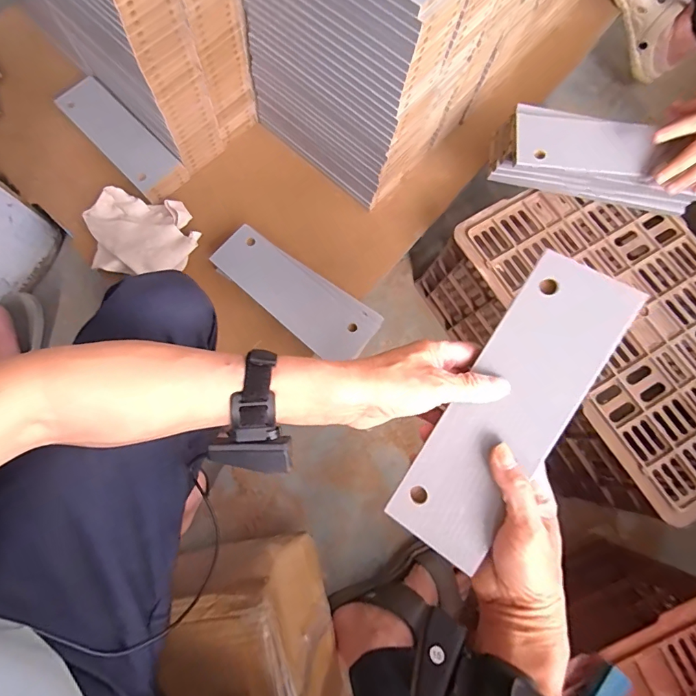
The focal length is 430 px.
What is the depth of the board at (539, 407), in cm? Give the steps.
Opposite edges: (598, 272), (429, 546)
Real size ~ 27.0 cm
Apparent size = sqrt((598 - 429)**2 + (546 - 272)**2) = 322 px
Depth = focal length * real size / apparent size = 430 * 27.0 / 322 = 36.1 cm
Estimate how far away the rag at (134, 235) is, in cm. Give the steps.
Opposite edges: (90, 233), (201, 234)
Real size ~ 18.9 cm
Apparent size = sqrt((201 - 90)**2 + (234 - 233)**2) = 111 px
Depth = focal length * real size / apparent size = 430 * 18.9 / 111 = 73.2 cm
